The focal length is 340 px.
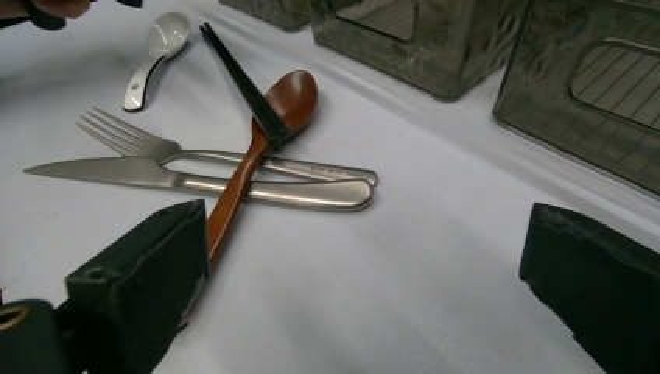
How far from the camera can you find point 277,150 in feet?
0.696

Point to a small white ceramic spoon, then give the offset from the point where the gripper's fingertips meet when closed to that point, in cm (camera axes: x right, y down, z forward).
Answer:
(159, 47), offset (-16.7, -13.6, 20.0)

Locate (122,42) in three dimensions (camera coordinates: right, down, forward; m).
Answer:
(-0.219, -0.152, 0.354)

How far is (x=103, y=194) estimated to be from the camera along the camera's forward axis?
0.662 ft

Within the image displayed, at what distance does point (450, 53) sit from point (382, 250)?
12.9 cm

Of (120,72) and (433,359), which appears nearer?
(433,359)

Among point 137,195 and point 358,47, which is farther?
point 358,47

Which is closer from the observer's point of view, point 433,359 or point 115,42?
point 433,359

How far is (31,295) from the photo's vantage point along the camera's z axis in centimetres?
16.1

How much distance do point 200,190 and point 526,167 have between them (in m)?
0.180

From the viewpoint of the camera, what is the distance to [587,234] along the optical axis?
0.225 ft

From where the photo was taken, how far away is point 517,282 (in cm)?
14.1

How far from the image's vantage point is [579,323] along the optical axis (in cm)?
7.4

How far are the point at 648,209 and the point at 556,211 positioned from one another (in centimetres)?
12.6

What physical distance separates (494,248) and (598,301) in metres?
0.086

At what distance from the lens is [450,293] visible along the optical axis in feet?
0.461

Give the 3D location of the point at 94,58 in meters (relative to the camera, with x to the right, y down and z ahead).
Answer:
(-0.235, -0.128, 0.335)

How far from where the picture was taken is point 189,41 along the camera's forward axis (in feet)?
1.110
